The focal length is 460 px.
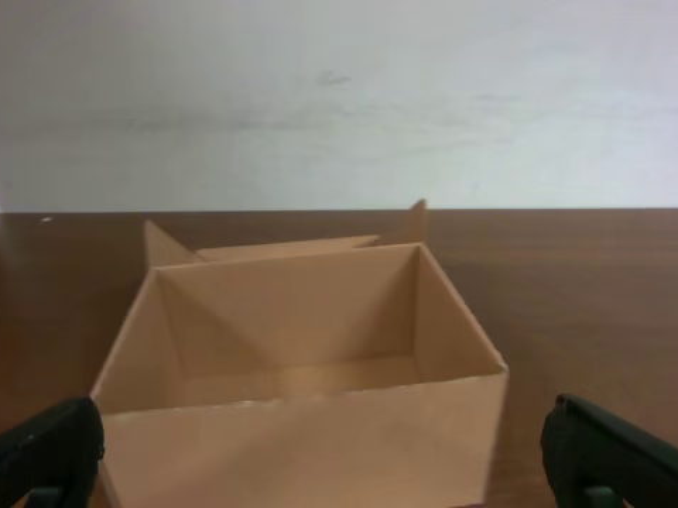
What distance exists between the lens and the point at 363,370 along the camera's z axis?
36.0 cm

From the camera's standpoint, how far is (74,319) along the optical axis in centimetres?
43.3

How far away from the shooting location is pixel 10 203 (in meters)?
0.672

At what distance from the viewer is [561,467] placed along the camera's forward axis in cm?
8.9

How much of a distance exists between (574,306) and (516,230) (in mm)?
163

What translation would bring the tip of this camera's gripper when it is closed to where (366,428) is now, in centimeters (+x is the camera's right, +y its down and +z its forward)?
(1.6, 5.0, 12.5)

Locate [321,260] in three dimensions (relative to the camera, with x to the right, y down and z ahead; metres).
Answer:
(-0.013, 0.005, 0.333)

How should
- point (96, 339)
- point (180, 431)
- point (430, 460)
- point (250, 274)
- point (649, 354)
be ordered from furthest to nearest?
point (96, 339) → point (649, 354) → point (250, 274) → point (430, 460) → point (180, 431)

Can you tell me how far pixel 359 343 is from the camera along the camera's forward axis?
14.42 inches

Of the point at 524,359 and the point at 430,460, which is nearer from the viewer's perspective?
the point at 430,460

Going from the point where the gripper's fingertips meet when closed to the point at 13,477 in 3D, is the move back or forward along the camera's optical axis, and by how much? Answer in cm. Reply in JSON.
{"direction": "back", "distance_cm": 2.7}

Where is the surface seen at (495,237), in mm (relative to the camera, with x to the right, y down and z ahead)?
(187, -19, 553)

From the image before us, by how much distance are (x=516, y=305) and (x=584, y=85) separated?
29.9 cm

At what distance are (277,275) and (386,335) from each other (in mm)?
100

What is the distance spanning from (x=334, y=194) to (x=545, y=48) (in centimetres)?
30.7

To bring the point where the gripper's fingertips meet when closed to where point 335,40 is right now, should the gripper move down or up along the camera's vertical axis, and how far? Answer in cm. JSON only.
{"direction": "up", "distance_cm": 28.5}

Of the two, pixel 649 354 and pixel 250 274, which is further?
pixel 649 354

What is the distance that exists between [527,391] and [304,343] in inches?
6.67

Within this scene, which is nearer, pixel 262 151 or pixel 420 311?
pixel 420 311

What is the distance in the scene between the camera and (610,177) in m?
0.594

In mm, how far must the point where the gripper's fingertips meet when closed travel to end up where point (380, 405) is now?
127

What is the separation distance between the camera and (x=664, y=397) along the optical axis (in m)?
0.324

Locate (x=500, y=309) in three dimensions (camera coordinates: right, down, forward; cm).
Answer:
(14.8, 5.1, 42.3)

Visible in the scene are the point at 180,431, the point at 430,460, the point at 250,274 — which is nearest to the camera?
the point at 180,431

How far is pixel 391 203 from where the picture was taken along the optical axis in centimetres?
63.3

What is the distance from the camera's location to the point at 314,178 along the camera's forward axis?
0.622 m

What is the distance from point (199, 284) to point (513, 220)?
420mm
